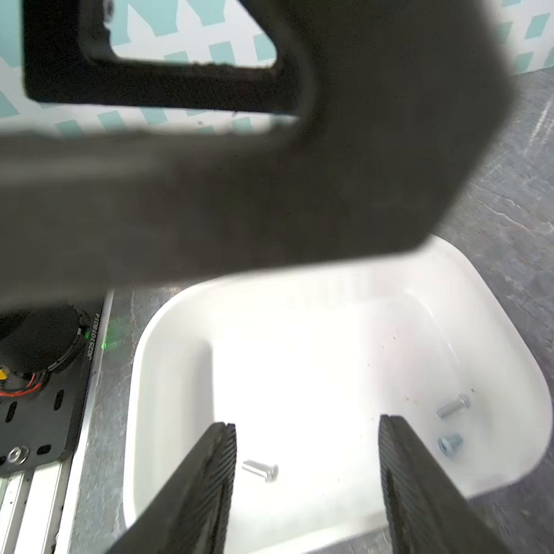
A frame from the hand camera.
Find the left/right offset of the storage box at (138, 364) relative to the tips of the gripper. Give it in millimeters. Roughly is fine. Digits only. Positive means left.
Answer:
+114
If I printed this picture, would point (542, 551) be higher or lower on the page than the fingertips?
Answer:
lower
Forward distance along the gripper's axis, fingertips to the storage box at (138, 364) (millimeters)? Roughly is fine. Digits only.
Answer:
95
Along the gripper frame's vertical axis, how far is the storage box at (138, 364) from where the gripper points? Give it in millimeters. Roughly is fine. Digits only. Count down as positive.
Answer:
+59
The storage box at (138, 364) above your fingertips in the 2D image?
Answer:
yes
